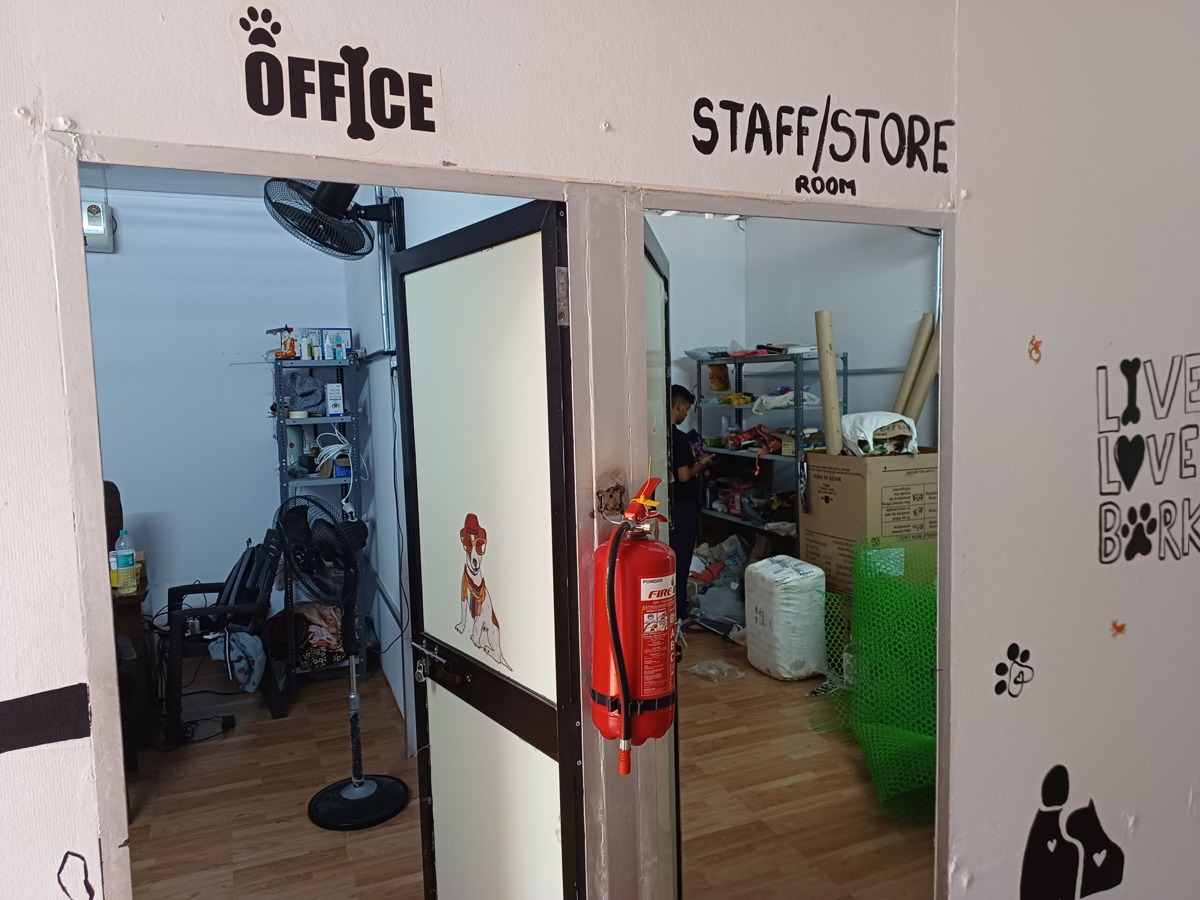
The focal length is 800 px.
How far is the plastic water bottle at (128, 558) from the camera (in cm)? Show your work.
Edges: (124, 529), (128, 595)
True size: about 27.9 cm
Size in pixels = sqrt((128 - 124)^2 + (595 - 529)^2) = 66 px
Depth = focal length * true size / size in pixels = 800 * 27.9 / 66 = 338.2 cm
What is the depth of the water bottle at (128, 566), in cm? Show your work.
Edges: (124, 529), (129, 595)
True size: about 28.0 cm
Size in pixels = sqrt((129 - 124)^2 + (595 - 529)^2) = 66 px
Depth = focal length * true size / size in pixels = 800 * 28.0 / 66 = 339.4 cm
